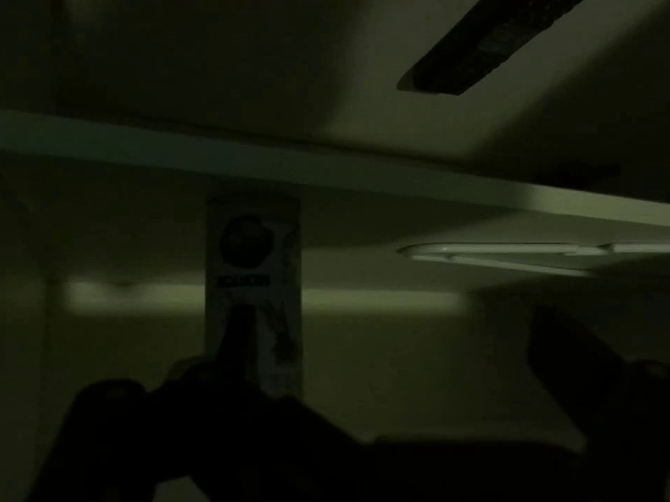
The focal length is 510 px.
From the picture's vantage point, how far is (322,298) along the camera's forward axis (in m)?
0.61

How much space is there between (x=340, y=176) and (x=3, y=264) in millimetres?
139

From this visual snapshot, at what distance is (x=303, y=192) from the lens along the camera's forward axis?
20.0 centimetres

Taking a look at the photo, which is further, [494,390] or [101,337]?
[494,390]

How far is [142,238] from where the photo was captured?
28.2cm

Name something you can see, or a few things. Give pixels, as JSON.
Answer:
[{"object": "white hanger", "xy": [506, 249]}]

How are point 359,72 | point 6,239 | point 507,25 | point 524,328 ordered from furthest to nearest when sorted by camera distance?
point 524,328
point 359,72
point 507,25
point 6,239

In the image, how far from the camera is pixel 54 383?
462 millimetres

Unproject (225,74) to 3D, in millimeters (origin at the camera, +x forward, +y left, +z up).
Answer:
(480, 104, 167)

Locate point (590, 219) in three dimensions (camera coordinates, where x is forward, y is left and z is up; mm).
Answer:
(269, -128, 16)

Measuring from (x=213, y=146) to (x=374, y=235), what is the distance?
138 millimetres

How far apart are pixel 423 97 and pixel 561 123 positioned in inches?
7.33

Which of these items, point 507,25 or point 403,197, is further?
point 507,25

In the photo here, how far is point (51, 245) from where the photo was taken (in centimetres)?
29.1

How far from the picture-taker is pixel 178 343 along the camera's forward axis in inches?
20.45

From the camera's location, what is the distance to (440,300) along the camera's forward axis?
690 millimetres

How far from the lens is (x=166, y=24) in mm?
396

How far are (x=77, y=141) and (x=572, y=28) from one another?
0.41 m
